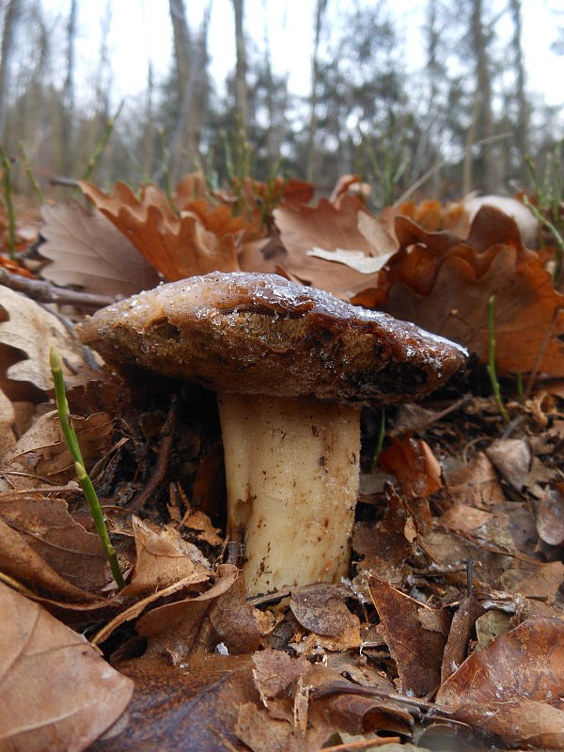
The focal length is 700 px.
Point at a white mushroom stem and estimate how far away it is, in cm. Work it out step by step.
Pixel: (289, 486)
Edge pixels: (284, 398), (297, 584)
Size in pixels = √((297 − 284)² + (584 − 398)²) = 186 px
True size ≈ 4.9 cm
Depth = focal length × true size / size in pixels = 700 × 4.9 / 186 = 18.4 cm
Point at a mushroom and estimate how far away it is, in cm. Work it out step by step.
Pixel: (278, 399)
Edge pixels: (196, 278), (349, 560)
Size in pixels = √((349 − 196)² + (560 − 278)²) = 321 px
True size ≈ 7.9 cm
Depth = focal length × true size / size in pixels = 700 × 7.9 / 321 = 17.2 cm
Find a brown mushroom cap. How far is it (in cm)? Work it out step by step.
Pixel: (272, 342)
Edge pixels: (88, 320), (463, 362)
Size in pixels = √((463 − 88)² + (362 − 320)²) = 377 px
True size ≈ 8.6 cm
Depth = focal length × true size / size in pixels = 700 × 8.6 / 377 = 16.0 cm
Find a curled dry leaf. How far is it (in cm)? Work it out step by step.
Pixel: (164, 232)
Edge pixels: (79, 183), (235, 270)
Size in pixels = √((235 − 79)² + (270 − 183)²) = 179 px
True size ≈ 6.1 cm
Depth = focal length × true size / size in pixels = 700 × 6.1 / 179 = 23.9 cm
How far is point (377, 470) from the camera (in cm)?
21.5
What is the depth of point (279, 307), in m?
0.150
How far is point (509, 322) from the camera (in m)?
0.227
